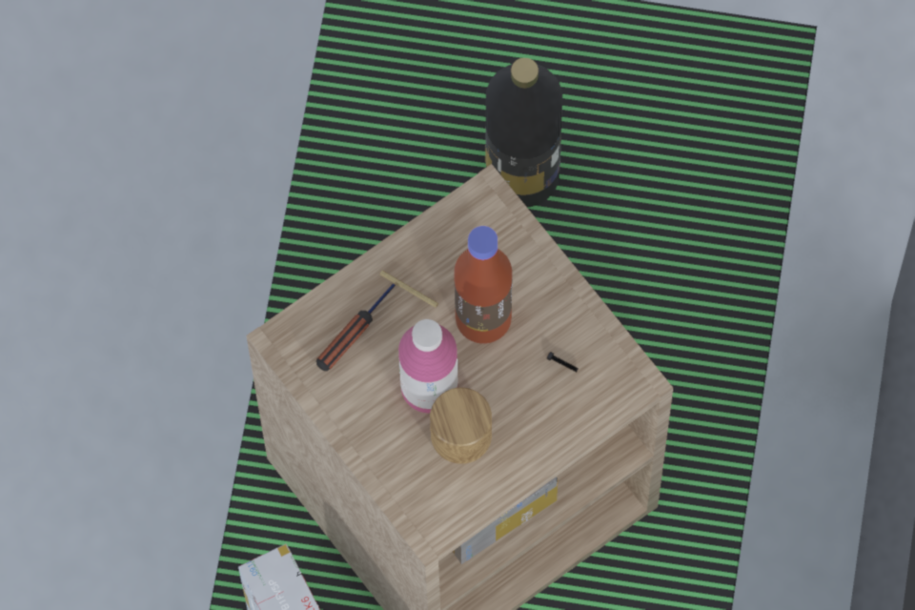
Say the depth of the cylinder at pixel <460, 425>.
Approx. 419 cm.
Depth-wise, which is further back, the surface at <315, 497> or the surface at <857, 603>?
The surface at <857, 603>.
Taking 670 cm as the threshold, is the bottle at pixel <427, 364> beyond it from the camera?
Nope.
Between the surface at <836, 207> and the bottle at pixel <427, 364>, how far is it?
Approx. 176 cm.
Tell me which of the surface at <897, 357> and the surface at <460, 360> is more distant from the lens.
The surface at <897, 357>.
